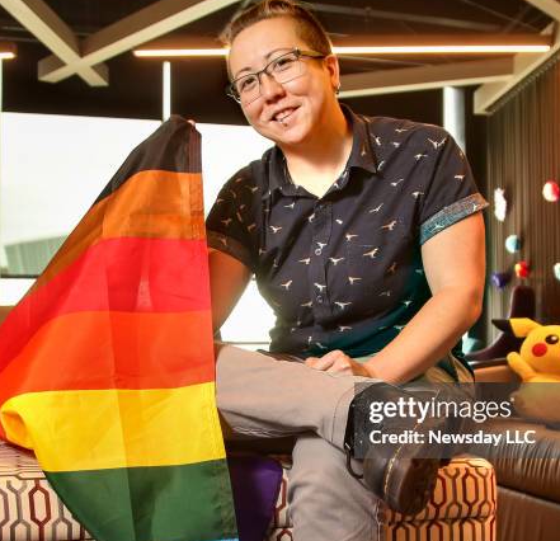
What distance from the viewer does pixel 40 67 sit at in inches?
325

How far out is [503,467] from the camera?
2.83 m

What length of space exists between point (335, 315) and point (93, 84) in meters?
7.35

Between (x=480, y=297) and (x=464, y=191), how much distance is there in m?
0.21

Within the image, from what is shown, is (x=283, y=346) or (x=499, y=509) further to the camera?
(x=499, y=509)

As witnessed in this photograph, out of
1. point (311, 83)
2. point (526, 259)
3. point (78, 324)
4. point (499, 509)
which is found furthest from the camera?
point (526, 259)

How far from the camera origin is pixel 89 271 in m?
1.52

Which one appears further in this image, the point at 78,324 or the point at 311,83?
the point at 311,83

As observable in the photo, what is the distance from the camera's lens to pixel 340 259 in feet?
5.52

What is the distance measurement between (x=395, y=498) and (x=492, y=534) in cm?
45

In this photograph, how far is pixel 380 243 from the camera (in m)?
1.68

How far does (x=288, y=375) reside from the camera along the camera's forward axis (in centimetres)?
136

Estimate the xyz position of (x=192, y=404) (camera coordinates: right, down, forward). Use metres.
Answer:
(-0.14, 0.22, 1.41)

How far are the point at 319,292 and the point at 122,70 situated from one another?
7.76 meters

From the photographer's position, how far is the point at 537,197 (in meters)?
7.83

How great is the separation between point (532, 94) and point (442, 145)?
6716 mm

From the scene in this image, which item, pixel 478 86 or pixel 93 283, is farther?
pixel 478 86

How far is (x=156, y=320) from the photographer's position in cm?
150

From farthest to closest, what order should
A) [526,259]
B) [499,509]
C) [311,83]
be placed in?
1. [526,259]
2. [499,509]
3. [311,83]

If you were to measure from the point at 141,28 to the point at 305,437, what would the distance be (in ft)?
18.5

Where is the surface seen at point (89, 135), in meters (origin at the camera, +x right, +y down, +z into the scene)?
(-1.93, -1.37, 8.90)

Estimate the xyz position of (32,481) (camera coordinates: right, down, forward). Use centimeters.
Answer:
(-38, 33, 135)

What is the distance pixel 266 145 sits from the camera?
9.74 m
